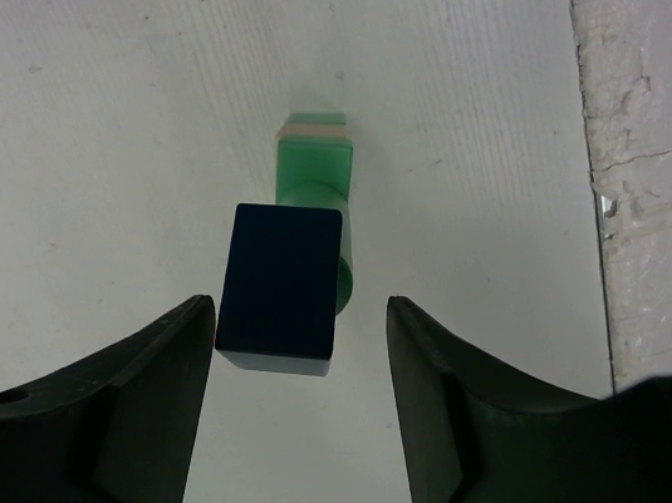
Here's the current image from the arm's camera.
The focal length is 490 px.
The distance from the fingertips to the wood block tower at column 314, row 180 is 3 in.
